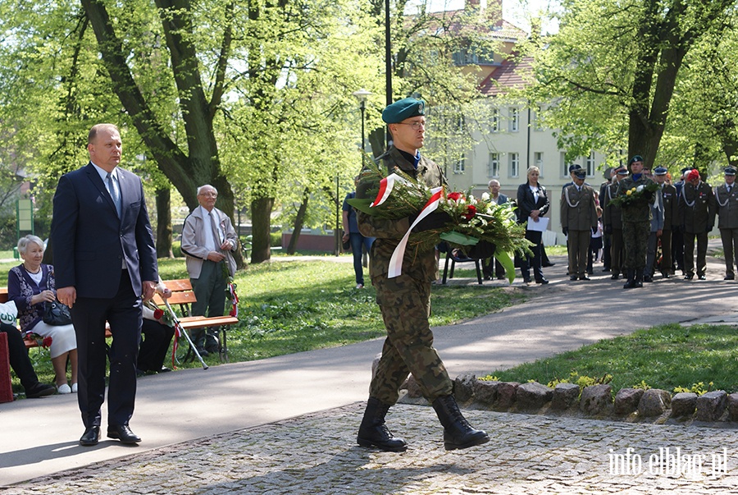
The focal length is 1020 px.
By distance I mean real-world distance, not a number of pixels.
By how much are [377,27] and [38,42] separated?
10.8 m

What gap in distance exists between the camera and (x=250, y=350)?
1261 cm

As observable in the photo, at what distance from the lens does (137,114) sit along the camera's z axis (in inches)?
1046

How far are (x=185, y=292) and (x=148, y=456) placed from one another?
18.8 ft

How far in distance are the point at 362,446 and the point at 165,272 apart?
23.9m

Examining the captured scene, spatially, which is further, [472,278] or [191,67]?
[191,67]

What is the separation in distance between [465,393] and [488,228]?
208 cm

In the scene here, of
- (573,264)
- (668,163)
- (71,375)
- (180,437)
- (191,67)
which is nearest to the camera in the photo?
(180,437)

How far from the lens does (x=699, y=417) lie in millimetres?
7078

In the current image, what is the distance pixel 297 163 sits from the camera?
3078 cm

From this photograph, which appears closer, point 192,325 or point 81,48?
point 192,325

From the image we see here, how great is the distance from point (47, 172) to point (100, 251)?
80.3 ft

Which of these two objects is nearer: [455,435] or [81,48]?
[455,435]

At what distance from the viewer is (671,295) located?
662 inches

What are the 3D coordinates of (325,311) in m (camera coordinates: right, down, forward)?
(-0.69, 1.03, 16.34)

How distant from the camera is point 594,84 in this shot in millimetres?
27406

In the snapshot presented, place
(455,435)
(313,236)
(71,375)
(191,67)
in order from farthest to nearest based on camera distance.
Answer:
(313,236), (191,67), (71,375), (455,435)

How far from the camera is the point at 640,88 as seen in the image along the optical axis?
85.0 ft

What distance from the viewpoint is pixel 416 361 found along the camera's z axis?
6.37 meters

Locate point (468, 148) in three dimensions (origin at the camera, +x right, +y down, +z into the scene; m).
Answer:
(4.93, -4.91, 50.31)

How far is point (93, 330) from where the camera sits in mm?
7254

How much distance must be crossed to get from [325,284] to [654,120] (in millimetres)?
9282

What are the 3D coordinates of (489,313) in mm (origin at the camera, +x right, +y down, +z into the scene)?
(1850, 1010, 15664)
